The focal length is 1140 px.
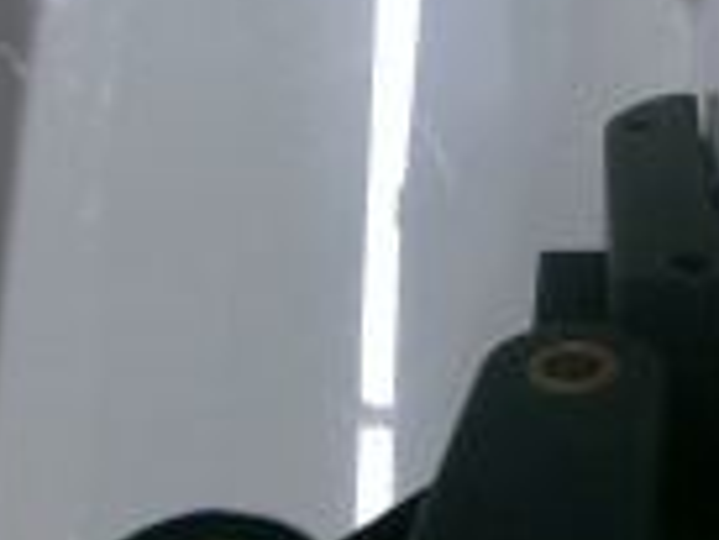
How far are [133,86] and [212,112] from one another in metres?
0.01

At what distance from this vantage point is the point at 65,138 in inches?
8.00

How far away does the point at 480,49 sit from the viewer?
7.35 inches

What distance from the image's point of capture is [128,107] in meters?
0.20

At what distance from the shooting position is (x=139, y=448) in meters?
0.19

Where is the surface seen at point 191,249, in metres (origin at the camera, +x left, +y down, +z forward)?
(0.025, -0.004, 0.194)

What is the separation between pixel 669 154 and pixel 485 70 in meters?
0.08

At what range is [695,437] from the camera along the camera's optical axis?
3.33 inches

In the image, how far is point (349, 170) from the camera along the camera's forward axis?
190mm

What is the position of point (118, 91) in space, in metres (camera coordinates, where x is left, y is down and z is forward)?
(0.038, -0.030, 0.202)

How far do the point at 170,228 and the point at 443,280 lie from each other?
0.05 m

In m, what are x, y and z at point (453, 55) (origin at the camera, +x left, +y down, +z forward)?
(-0.016, -0.035, 0.188)

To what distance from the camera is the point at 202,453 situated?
0.616 ft

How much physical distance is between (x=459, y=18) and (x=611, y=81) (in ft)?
0.09

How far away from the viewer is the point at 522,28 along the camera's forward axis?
7.30 inches

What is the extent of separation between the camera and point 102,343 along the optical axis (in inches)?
7.70
